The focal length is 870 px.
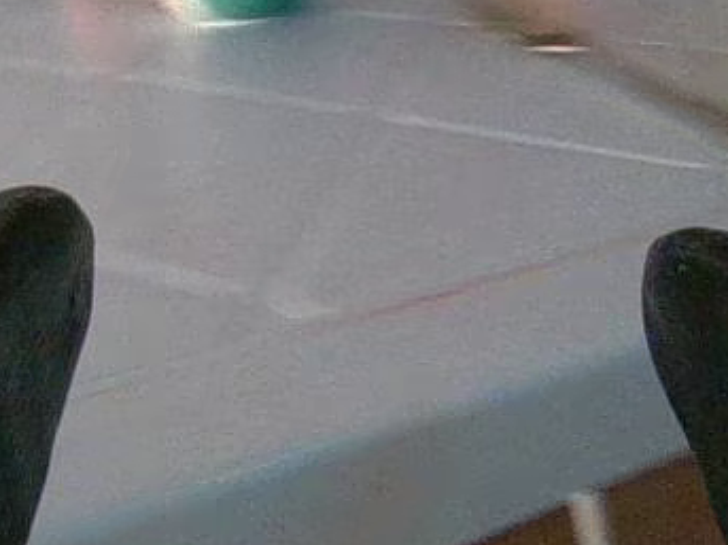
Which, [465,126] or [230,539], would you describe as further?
[465,126]

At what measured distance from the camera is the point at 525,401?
172 mm

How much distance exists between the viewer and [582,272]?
0.667 ft

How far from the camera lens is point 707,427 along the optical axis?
0.303ft

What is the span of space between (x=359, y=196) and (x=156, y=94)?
109 millimetres

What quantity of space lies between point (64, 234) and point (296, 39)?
0.27 meters

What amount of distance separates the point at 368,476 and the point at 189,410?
36 mm

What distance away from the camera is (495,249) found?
8.36 inches

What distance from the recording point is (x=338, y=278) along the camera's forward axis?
7.96 inches

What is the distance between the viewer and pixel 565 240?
8.46 inches

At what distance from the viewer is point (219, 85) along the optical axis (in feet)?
1.01

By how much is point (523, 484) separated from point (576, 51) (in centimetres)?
20.0

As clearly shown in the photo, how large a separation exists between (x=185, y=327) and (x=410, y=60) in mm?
176

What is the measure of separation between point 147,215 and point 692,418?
165 millimetres

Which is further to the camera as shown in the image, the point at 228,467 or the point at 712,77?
the point at 712,77

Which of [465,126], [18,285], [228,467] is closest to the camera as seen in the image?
[18,285]

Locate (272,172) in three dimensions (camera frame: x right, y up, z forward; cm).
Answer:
(-2.7, 2.9, 24.8)

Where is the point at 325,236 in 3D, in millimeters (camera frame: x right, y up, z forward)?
(-10, 9, 218)

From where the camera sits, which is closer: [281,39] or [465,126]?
[465,126]

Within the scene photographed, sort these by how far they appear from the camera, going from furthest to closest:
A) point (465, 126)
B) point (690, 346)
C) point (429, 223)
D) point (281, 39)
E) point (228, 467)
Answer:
point (281, 39) → point (465, 126) → point (429, 223) → point (228, 467) → point (690, 346)

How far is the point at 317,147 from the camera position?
26.1cm

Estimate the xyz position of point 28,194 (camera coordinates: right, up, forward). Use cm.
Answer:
(-3.8, 0.9, 9.4)

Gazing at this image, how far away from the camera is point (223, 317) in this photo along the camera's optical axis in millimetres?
189
